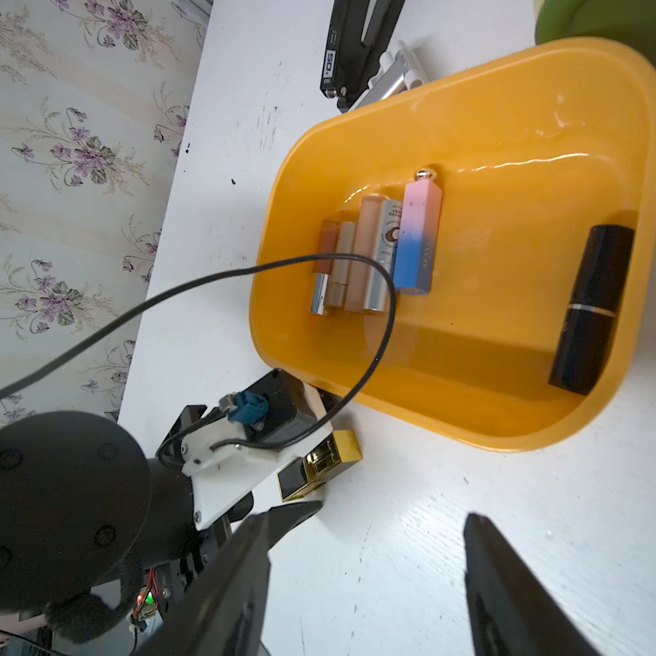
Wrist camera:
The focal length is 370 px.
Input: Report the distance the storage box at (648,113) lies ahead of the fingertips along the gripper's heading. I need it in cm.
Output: 9.3 centimeters or so.
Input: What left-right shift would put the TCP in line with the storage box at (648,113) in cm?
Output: 10.6 centimeters to the right, more or less.
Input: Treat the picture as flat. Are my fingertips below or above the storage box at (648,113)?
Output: The fingertips appear below the storage box at (648,113) in the picture.
